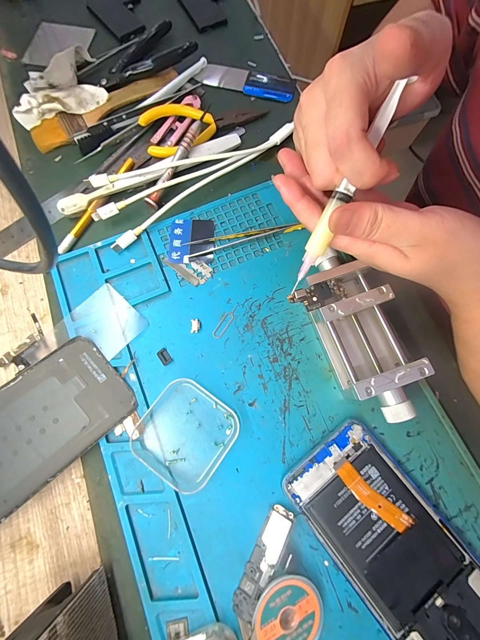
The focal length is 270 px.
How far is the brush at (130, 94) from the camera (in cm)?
28.5
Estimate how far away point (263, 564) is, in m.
0.180
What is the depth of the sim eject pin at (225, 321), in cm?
23.2
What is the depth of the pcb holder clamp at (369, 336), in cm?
21.3
